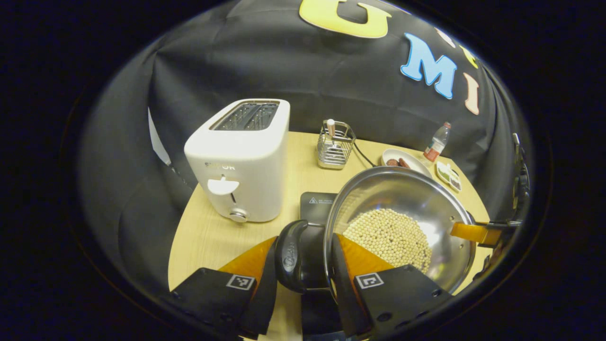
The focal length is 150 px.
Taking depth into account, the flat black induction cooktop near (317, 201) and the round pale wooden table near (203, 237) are 23cm apart.
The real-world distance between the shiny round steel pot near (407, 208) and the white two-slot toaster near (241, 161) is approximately 30cm.
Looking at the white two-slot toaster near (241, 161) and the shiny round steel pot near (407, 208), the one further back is the shiny round steel pot.
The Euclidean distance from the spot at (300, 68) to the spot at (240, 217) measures 47cm.
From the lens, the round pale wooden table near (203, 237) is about 21cm away.
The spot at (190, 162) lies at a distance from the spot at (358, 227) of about 26cm.
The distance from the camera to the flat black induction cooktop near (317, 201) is 25cm.
